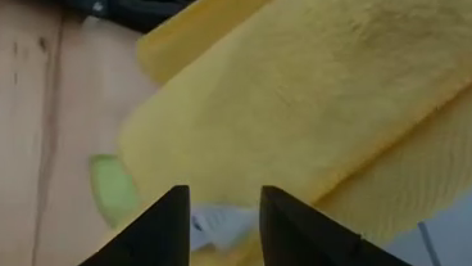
- sideways offset of the yellow cloth @ (384, 71) from fingertips: 4.9 centimeters to the right
- Cam view up-or-down from the tool axis for the yellow cloth @ (384, 71): Up
- fingertip plane to the yellow cloth @ (384, 71): 3.1 centimeters
